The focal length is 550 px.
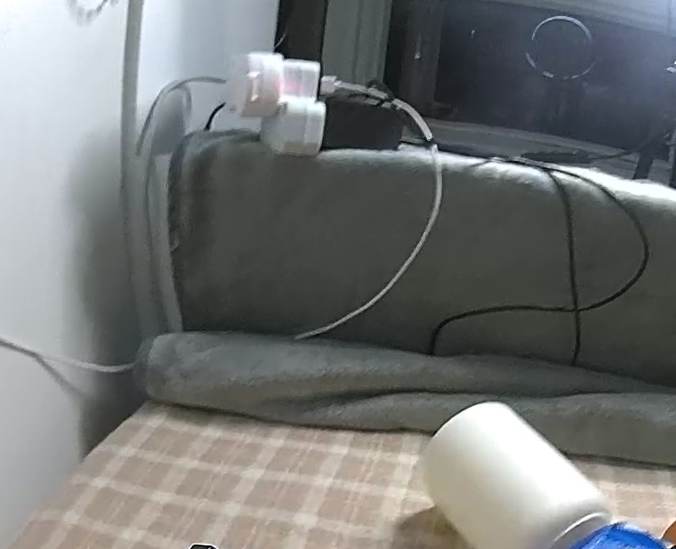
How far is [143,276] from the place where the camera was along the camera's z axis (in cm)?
48.0

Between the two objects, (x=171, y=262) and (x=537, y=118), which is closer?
(x=171, y=262)

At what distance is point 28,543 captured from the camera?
0.273m

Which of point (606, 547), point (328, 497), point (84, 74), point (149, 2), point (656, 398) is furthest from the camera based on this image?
point (149, 2)

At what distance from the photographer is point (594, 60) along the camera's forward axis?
102.0cm

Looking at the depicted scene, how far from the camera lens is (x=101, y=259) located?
0.449 meters

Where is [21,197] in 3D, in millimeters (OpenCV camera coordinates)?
(-227, -66, 344)

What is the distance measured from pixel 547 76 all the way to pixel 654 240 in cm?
84.4

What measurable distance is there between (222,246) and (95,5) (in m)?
0.236

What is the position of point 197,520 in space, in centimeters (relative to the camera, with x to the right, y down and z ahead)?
(-9.0, 14.2, 29.9)

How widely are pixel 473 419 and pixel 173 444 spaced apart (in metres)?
0.218

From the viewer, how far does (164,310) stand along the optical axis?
0.479 meters

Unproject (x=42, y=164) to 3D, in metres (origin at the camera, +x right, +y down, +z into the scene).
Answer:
(-0.220, -0.091, 0.360)

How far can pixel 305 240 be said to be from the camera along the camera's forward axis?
1.405 ft

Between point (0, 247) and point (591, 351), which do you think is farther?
point (591, 351)

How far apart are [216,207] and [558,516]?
34.0 cm

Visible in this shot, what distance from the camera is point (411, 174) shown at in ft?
1.291

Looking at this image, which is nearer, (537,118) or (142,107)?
(142,107)

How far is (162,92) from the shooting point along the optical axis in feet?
1.568

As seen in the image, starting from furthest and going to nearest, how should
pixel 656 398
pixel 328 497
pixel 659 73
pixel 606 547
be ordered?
pixel 659 73 > pixel 656 398 > pixel 328 497 > pixel 606 547

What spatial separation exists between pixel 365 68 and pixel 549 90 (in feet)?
1.273

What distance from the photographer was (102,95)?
414 millimetres

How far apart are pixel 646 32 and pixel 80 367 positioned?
1164 millimetres
